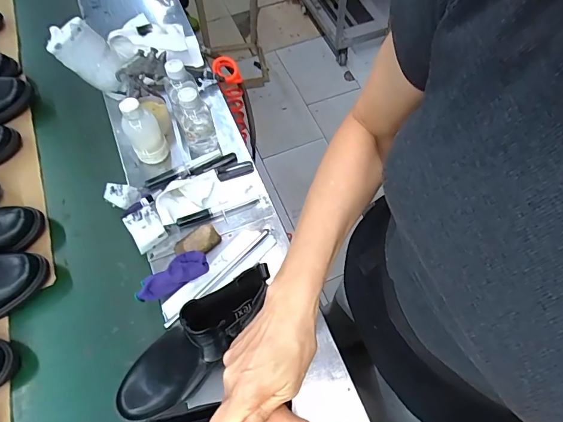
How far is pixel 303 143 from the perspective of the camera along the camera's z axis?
5.700 ft

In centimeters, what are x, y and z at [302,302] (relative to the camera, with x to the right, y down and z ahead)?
(1.9, 8.2, 33.4)

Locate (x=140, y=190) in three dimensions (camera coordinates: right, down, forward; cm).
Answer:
(-25.2, -3.7, 69.3)

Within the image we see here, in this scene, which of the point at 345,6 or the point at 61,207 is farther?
the point at 345,6

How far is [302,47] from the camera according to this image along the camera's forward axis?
2025 millimetres

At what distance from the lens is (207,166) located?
2.380 feet

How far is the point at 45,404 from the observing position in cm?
58.3

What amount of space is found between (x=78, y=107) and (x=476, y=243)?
80.1 centimetres

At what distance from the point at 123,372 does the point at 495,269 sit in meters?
0.584

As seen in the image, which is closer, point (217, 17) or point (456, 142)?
point (456, 142)

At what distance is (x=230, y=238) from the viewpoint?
65.3cm

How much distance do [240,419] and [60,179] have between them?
671 millimetres

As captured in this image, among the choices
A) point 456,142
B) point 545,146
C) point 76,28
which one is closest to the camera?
point 545,146

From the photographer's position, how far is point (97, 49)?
0.710 m

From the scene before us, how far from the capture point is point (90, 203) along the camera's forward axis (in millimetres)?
731

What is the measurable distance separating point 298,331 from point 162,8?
3.320 feet

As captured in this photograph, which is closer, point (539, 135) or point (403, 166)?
point (539, 135)

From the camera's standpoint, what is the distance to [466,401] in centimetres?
49.9

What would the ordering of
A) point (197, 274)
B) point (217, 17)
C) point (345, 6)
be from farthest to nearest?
point (217, 17), point (345, 6), point (197, 274)

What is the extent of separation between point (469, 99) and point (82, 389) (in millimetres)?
659

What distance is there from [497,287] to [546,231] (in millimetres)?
44

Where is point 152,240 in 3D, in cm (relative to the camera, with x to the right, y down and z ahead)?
(-21.4, 5.0, 64.1)

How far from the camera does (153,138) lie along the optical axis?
2.261ft
